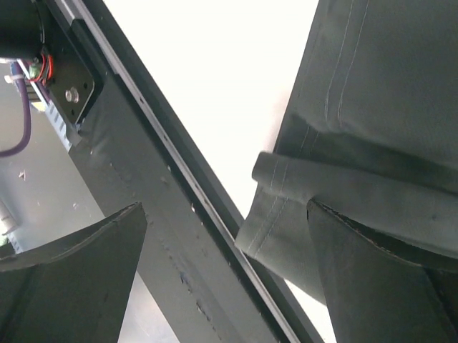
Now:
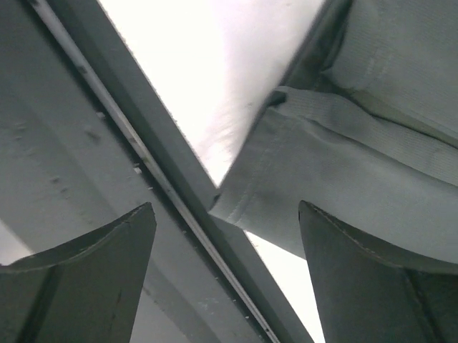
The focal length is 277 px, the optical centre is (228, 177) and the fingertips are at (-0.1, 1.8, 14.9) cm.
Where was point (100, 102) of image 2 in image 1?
[172, 159]
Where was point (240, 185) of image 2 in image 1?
[257, 223]
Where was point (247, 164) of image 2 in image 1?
[263, 206]
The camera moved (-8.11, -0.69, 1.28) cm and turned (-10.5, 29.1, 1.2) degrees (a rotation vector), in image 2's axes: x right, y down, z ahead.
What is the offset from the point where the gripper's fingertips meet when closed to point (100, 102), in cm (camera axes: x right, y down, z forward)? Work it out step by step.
In image 1: (172, 159)
Lens distortion: small
Without the rotation = (172, 159) rotated by (10.5, -29.1, -1.2) degrees = (-16, 96)
Parallax in x = -16 - 100 = -116 px
Pixels from centre = -16 - 228 = -244 px
Depth = (focal length × move right - pixels from centre × move ahead) / parallax = (277 × (-8.11) - (-244) × 1.28) / (-116) = (-2246.47 - (-312.32)) / (-116) = -1934.15 / (-116) = 16.7 cm
Right of the camera = (x - centre x) × depth / focal length = (100 - 228) × 16.7 / 277 = -7.7 cm
Down from the camera = (y - centre y) × depth / focal length = (102 - 177) × 16.7 / 277 = -4.5 cm
Offset = (right, down, depth) - fingertips = (-7.7, -4.5, 16.7) - (-0.1, 1.8, 14.9) = (-7.6, -6.3, 1.8) cm
Between the fingers? no
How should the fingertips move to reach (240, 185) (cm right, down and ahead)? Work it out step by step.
In image 1: (257, 223)
Lens distortion: small
Without the rotation = (257, 223) rotated by (10.5, -29.1, -1.2) degrees = (110, 173)
Parallax in x = 110 - 240 = -130 px
Pixels from centre = 110 - 228 = -118 px
Depth = (focal length × move right - pixels from centre × move ahead) / parallax = (277 × (-8.11) - (-118) × 1.28) / (-130) = (-2246.47 - (-151.04)) / (-130) = -2095.43 / (-130) = 16.1 cm
Right of the camera = (x - centre x) × depth / focal length = (240 - 228) × 16.1 / 277 = 0.7 cm
Down from the camera = (y - centre y) × depth / focal length = (185 - 177) × 16.1 / 277 = 0.5 cm
Offset = (right, down, depth) - fingertips = (0.7, 0.5, 16.1) - (-0.1, 1.8, 14.9) = (0.8, -1.3, 1.2) cm
Between the fingers? no
